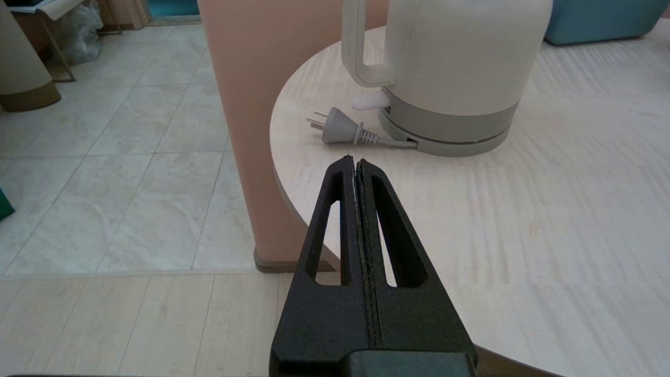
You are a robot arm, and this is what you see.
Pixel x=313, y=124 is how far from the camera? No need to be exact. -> Estimated at 40cm.
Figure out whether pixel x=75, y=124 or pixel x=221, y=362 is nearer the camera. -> It's pixel x=221, y=362.
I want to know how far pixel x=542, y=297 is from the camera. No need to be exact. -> That's 28cm.
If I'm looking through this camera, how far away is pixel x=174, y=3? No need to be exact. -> Estimated at 288cm.
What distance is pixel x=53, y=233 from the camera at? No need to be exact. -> Roughly 131cm.
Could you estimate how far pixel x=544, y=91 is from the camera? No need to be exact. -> About 49cm from the camera.
